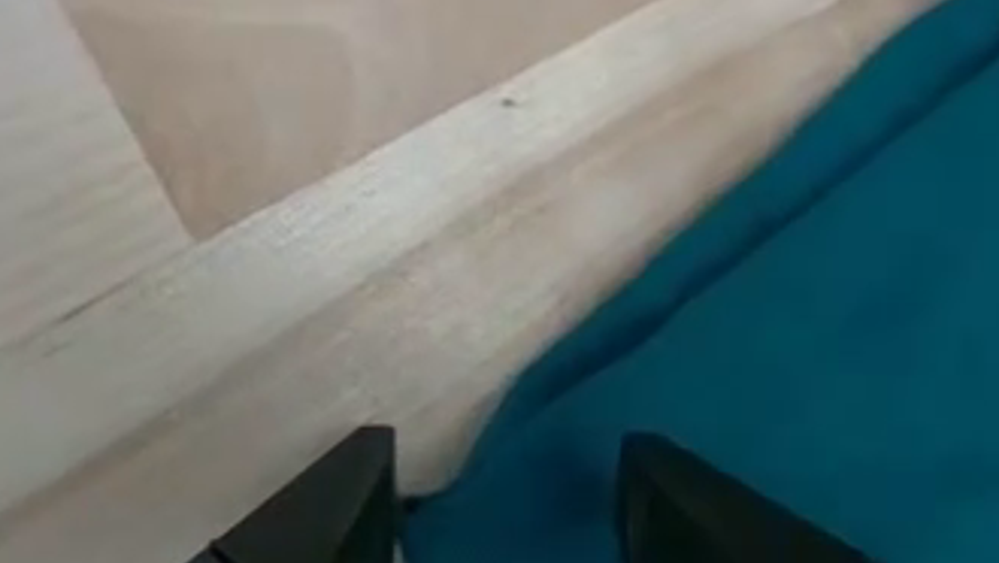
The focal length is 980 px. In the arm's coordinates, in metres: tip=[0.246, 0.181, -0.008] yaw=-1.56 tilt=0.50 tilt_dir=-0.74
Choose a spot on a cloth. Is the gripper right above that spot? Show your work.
Cloth: pixel (997, 331)
Going straight down, the gripper lands at: (496, 469)
Offset right in the image: about 0.075 m
Offset up in the image: about 0.014 m
Image right, in the arm's axes = (cos(yaw), sin(yaw)) = (cos(-1.56), sin(-1.56)) = (0.011, -1.000)
Image up, in the arm's axes = (-sin(yaw), cos(yaw)) = (1.000, 0.011)
Move = offset right * image right + offset up * image up = 0.075 * (0.011, -1.000) + 0.014 * (1.000, 0.011) = (0.015, -0.075) m
Target = tip + move = (0.246, 0.181) + (0.015, -0.075) = (0.261, 0.106) m
Distance to move = sqrt(0.015^2 + (-0.075)^2) = 0.076 m
Lined up (within 0.02 m)? 0.076 >= 0.02, so no
